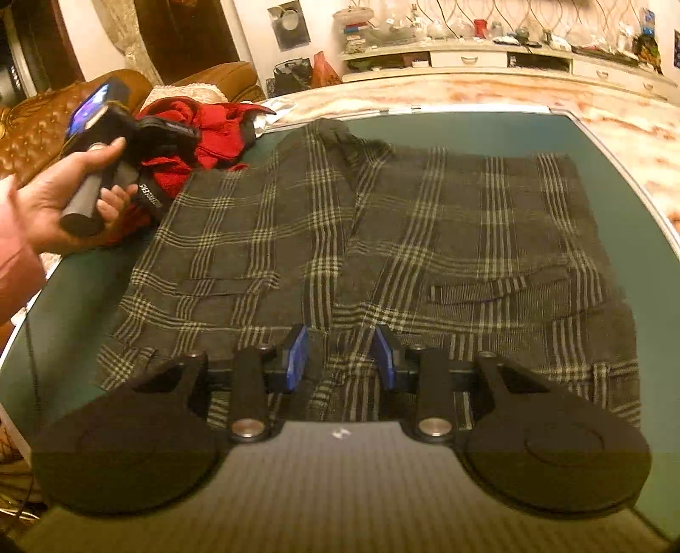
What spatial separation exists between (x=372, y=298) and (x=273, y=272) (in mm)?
79

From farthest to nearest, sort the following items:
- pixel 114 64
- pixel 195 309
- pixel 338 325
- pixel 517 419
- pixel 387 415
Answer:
pixel 114 64 → pixel 195 309 → pixel 338 325 → pixel 387 415 → pixel 517 419

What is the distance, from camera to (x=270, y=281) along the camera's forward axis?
21.4 centimetres

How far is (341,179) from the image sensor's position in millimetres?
277

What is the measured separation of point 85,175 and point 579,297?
0.364m

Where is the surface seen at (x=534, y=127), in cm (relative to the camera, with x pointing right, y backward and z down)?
(24.9, -32.8, -17.3)

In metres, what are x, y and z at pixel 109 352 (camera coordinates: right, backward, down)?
(-0.182, -0.185, 0.071)

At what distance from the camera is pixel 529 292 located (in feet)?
0.521

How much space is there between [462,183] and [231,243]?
0.206 meters

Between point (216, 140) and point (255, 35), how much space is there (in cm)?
227.2

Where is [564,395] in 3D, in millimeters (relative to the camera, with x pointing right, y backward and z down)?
(53, -56, 32)

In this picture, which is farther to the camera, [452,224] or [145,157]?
[145,157]

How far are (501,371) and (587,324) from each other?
103 millimetres

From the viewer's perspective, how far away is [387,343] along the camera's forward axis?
10.9cm

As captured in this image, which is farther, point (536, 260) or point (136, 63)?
point (136, 63)

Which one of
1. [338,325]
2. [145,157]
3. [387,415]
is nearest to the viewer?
[387,415]

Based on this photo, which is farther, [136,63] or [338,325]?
[136,63]

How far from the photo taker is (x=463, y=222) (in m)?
0.217

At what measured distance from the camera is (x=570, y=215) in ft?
0.653

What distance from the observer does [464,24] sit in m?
1.527

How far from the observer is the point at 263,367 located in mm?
84

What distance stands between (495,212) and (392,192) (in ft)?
0.291

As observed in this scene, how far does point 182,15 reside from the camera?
1.914 metres
